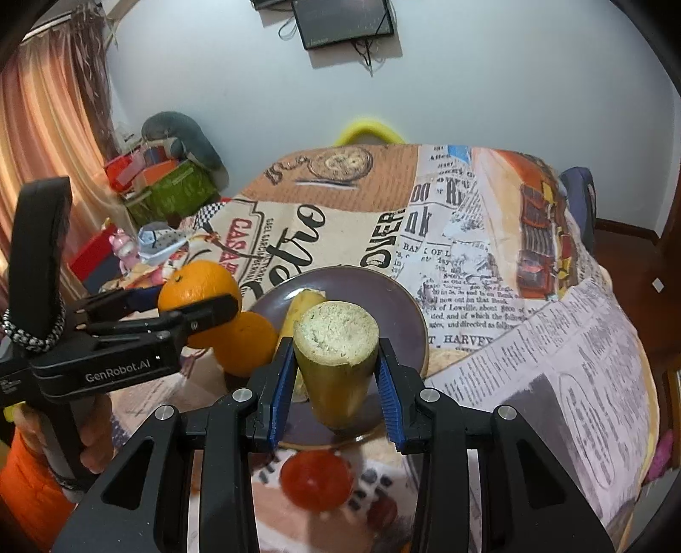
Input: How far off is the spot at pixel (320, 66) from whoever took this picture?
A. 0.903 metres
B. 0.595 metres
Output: A. 0.903 metres
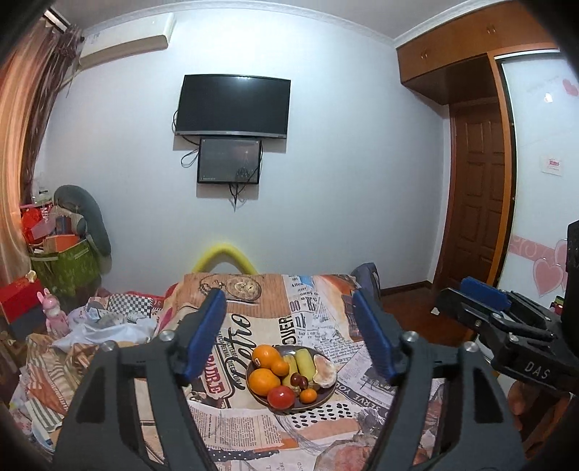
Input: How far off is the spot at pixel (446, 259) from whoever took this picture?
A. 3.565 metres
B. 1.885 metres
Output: B. 1.885 metres
